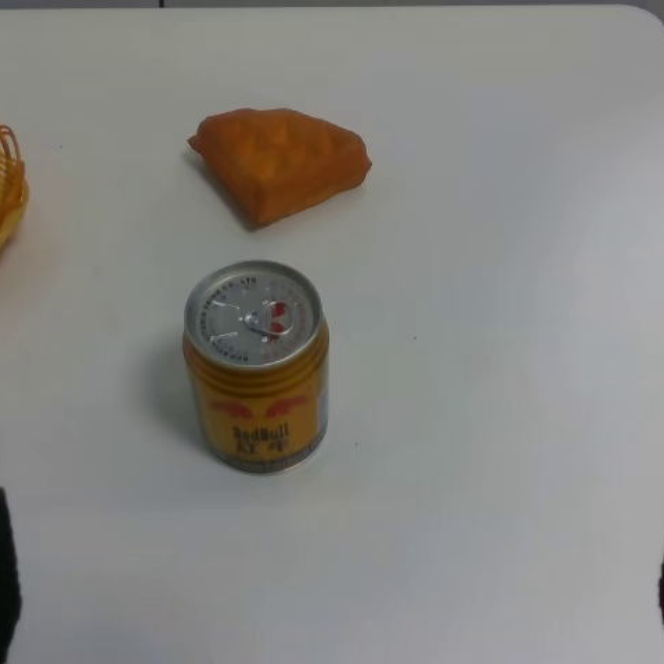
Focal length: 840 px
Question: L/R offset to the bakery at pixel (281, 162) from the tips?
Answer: 2 cm left.

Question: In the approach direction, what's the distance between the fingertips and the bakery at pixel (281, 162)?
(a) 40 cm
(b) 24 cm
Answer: a

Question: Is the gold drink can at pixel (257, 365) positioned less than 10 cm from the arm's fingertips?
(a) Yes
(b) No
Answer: b

